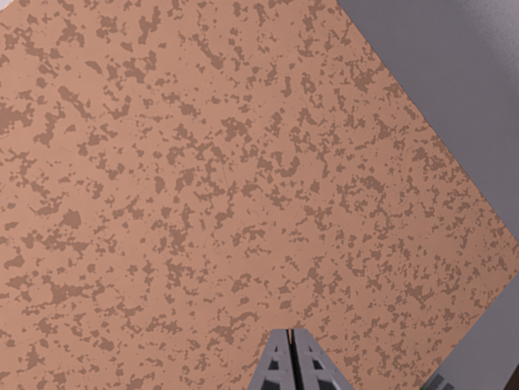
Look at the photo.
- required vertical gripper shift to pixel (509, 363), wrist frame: Down by 5.5 in
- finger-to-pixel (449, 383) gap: 9.4 in
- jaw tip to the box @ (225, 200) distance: 2.4 in
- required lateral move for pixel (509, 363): Right
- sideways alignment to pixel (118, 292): Left by 2.6 in
